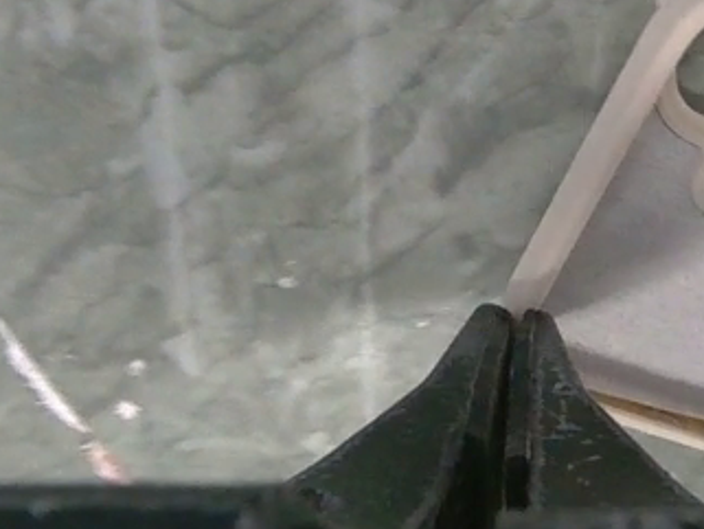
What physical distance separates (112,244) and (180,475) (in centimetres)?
4.6

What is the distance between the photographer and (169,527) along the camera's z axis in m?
0.036

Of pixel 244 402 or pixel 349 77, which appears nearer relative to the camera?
pixel 349 77

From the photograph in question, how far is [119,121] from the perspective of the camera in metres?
0.146

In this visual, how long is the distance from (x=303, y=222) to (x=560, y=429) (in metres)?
0.070

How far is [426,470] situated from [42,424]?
0.344ft

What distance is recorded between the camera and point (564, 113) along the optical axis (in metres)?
0.143

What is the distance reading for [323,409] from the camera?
171mm

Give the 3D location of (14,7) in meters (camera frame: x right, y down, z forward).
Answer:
(-0.044, -0.035, 0.138)

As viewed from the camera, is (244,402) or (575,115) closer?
(575,115)

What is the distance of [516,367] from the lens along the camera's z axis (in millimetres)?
115

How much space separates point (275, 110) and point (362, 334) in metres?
0.041

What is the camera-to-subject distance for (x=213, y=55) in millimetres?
141

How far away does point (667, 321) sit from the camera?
16.0 cm

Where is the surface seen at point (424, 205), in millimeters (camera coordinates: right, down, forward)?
(12, -9, 151)

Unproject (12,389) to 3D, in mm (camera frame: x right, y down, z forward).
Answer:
(-53, 20, 169)

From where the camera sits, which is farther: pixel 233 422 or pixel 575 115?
pixel 233 422

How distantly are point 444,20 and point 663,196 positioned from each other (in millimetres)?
46

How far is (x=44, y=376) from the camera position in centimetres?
16.8

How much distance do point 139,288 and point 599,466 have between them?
95 mm

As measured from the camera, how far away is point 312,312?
0.530 ft
